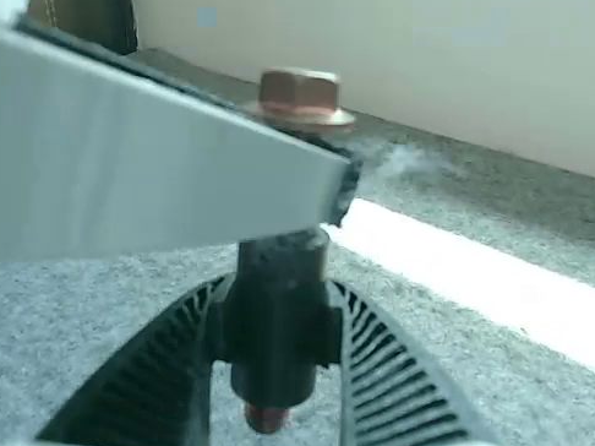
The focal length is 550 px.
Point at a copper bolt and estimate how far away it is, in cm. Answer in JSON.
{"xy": [299, 98], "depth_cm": 9.9}
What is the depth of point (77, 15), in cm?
70.4
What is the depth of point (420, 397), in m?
0.09
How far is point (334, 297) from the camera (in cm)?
12.0
